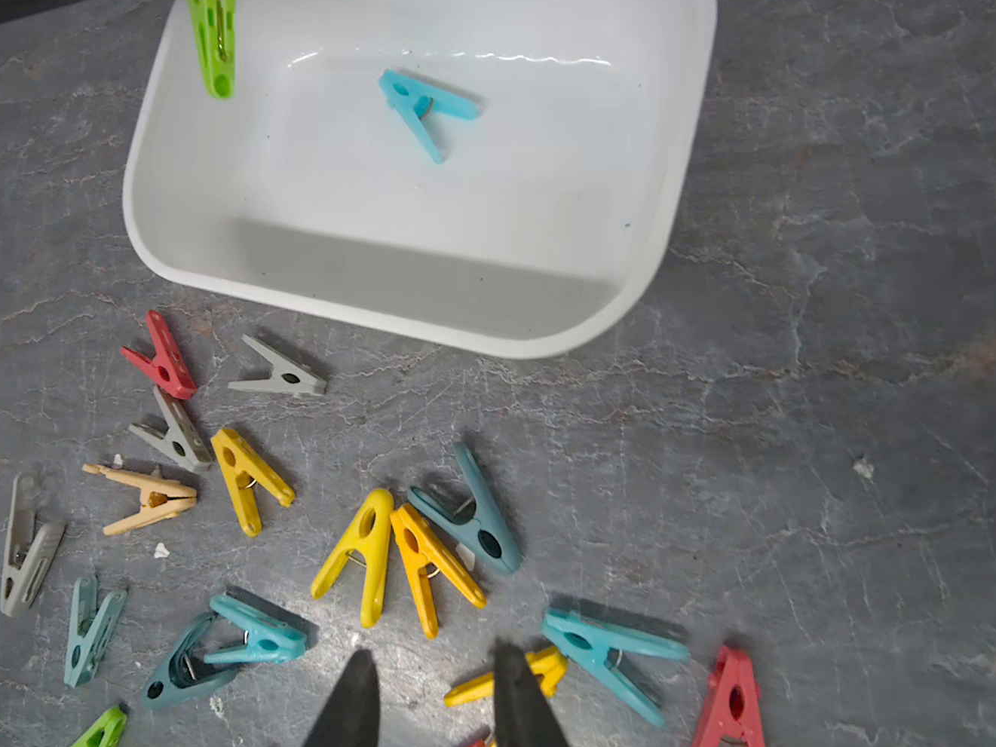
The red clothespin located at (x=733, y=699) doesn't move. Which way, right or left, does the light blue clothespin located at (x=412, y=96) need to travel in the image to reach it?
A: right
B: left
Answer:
A: right
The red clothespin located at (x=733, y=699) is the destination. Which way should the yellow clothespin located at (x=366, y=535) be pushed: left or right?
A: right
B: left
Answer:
A: right
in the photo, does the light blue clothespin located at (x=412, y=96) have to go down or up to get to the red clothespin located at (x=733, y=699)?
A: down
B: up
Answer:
A: down
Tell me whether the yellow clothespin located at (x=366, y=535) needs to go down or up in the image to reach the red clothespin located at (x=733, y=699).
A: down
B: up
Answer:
A: down
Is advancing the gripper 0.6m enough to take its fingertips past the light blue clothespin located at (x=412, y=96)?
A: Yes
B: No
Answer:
A: Yes
